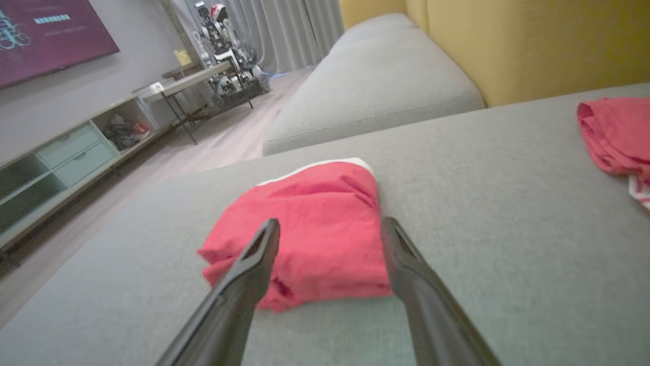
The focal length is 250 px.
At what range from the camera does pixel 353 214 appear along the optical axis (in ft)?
0.686

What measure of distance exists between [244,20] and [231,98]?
1.402 meters

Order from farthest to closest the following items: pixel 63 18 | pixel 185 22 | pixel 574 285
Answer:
1. pixel 185 22
2. pixel 63 18
3. pixel 574 285

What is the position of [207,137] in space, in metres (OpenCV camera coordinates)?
(-0.990, -0.377, 2.123)

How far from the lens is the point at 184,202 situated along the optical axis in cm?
42.1

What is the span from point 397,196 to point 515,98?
0.406 meters

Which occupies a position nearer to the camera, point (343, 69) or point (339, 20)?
point (343, 69)

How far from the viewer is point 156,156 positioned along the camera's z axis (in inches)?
86.05

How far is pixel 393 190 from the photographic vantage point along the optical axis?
269mm

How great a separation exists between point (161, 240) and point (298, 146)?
38.3cm

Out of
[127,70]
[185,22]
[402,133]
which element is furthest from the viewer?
[185,22]

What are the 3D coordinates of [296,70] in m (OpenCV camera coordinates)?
(-0.383, -1.494, 3.384)

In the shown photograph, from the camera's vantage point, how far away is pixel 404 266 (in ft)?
0.270

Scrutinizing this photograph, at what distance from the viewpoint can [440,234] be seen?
8.22 inches

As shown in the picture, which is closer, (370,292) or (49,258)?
(370,292)

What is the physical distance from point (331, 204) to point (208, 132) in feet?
7.633

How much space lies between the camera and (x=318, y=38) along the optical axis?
10.765 feet

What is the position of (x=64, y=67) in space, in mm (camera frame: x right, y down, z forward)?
(-2040, -896, 1863)

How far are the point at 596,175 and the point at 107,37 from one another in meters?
3.245

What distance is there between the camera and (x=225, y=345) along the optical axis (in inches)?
2.42

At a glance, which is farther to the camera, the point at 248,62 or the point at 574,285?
the point at 248,62

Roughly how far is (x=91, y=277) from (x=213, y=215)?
7.43 inches

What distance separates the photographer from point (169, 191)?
0.490 meters
